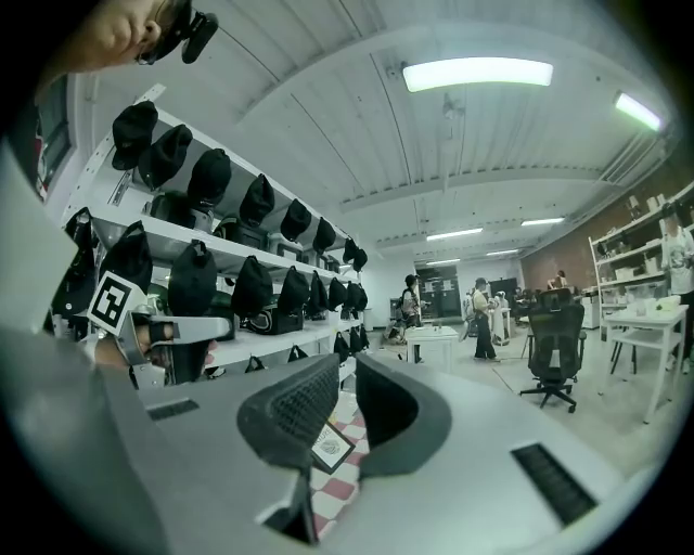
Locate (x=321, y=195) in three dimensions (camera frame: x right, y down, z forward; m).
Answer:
(-0.393, -1.262, 2.432)

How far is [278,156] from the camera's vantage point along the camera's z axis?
5.222 feet

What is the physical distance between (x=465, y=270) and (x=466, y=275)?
15.1 centimetres

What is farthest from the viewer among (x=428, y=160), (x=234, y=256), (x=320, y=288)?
(x=428, y=160)

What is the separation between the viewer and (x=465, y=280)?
3879 millimetres

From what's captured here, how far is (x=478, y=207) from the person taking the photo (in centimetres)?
252.1

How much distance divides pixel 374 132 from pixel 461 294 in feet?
14.132

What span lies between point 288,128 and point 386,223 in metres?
2.580

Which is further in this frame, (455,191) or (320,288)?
(455,191)

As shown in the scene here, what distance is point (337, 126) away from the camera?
1293mm

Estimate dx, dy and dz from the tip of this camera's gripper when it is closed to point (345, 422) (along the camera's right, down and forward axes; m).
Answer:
(0.003, 0.604, 0.476)

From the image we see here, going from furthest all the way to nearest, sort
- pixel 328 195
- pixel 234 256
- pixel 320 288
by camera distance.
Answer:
pixel 328 195, pixel 320 288, pixel 234 256

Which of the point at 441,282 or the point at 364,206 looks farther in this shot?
the point at 441,282

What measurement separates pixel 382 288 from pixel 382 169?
3.162 m

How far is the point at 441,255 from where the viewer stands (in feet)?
13.194

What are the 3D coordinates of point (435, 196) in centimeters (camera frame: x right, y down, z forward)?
(147.8, -129.9, 236.4)

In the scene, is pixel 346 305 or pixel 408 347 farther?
pixel 408 347

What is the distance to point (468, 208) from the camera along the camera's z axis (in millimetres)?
2592

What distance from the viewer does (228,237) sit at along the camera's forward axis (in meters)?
0.699

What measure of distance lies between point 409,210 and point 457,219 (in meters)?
1.229

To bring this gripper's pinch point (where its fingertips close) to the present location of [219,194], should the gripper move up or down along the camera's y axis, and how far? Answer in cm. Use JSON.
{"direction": "up", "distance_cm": 36.1}

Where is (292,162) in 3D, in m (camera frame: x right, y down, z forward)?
(-0.659, -1.380, 1.710)

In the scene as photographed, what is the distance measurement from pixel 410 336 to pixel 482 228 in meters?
2.642

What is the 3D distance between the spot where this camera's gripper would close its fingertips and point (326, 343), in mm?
1899

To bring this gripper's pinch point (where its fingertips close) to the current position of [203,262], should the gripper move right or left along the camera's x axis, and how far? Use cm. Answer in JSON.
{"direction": "left", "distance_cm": 42.4}

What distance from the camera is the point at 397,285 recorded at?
169.68 inches

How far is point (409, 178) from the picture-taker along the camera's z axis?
204.3 centimetres
